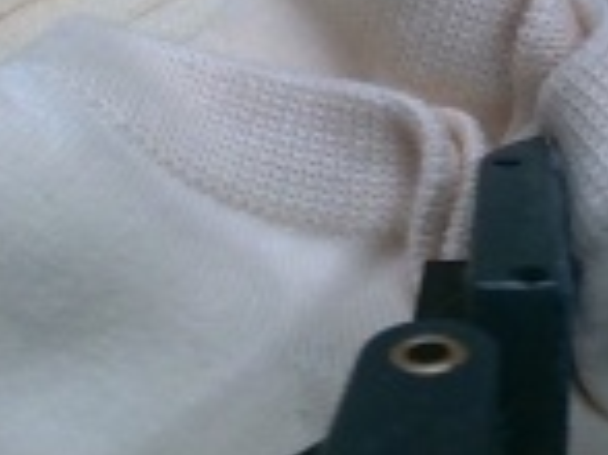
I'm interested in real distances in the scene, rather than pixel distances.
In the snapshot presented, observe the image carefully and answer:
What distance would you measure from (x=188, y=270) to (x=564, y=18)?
0.151 ft

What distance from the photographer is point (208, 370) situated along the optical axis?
0.094 m

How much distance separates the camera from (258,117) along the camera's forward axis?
98 millimetres

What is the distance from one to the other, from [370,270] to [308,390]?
14 millimetres

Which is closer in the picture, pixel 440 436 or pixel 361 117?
pixel 440 436

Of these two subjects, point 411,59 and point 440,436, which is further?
point 411,59

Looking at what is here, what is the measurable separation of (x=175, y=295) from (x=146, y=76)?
0.075ft

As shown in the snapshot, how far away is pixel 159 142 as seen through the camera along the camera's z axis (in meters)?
0.096

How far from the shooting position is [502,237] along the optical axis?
2.99 inches

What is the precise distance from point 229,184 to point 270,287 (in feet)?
0.038

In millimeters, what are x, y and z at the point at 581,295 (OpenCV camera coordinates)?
(28, 7, 88)

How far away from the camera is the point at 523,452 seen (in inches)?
2.90

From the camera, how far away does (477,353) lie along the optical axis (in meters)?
0.065

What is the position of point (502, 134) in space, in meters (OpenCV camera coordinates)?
(0.023, -0.011, 0.102)

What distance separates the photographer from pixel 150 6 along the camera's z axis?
0.440ft

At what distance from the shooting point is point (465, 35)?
9.7cm

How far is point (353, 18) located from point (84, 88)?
31 millimetres

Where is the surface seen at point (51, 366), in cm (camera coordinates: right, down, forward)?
(-2.2, 1.3, 9.2)

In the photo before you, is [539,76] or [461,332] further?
[539,76]

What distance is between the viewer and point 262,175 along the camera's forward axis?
9.8 cm
